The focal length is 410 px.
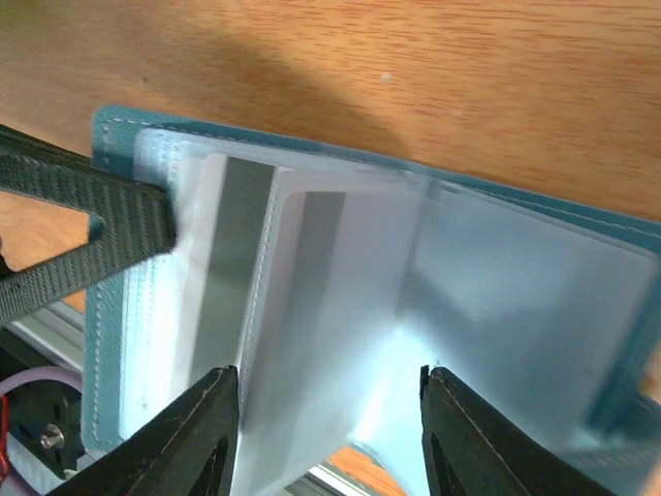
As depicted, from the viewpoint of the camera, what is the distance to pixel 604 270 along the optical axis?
0.323ft

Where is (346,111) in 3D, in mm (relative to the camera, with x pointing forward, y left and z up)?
(126, -6, 41)

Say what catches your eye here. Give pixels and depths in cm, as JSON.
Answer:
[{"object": "whitish credit card", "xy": [331, 310], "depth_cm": 10.1}]

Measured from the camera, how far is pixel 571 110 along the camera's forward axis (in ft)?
0.322

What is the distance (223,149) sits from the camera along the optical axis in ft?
0.304

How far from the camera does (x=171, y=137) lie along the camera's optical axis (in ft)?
0.321

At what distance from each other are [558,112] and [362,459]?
0.132 meters

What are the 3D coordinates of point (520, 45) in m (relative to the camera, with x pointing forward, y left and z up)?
(0.101, -0.048, 0.050)

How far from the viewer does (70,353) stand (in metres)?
0.237

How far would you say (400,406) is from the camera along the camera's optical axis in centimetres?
13.5

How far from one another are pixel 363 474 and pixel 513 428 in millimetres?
109

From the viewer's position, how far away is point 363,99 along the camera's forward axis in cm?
12.2

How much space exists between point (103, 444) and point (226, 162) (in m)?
0.098

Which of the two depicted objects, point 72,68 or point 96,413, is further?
point 72,68

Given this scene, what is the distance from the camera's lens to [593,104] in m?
0.096

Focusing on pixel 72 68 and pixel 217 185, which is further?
pixel 72 68

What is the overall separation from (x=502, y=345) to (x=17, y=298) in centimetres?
12.3

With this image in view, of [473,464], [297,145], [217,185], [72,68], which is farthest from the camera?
[72,68]
